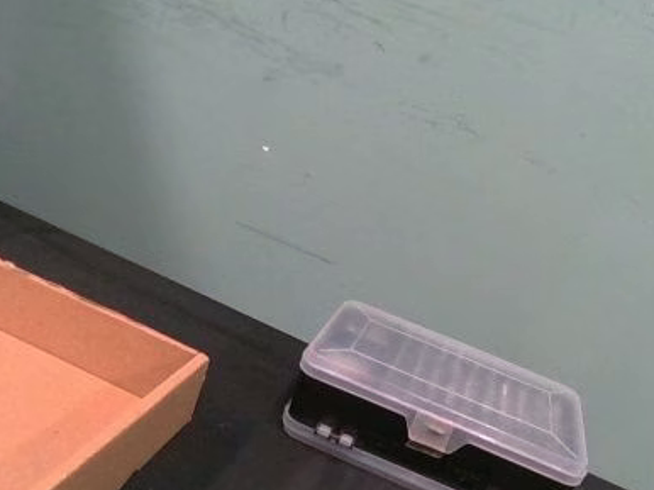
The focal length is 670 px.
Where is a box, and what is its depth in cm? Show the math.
Location: (395, 397)
Opposite edges: (302, 359), (583, 478)
Span in the image = √((583 - 302)² + (478 - 359)²) = 305 px
Actual span ≈ 15.2 cm
Depth = focal length · actual span / span in the image = 670 · 15.2 / 305 = 33.4 cm
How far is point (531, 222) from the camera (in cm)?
64.5
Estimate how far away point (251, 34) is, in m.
0.67
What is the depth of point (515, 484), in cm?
33.8
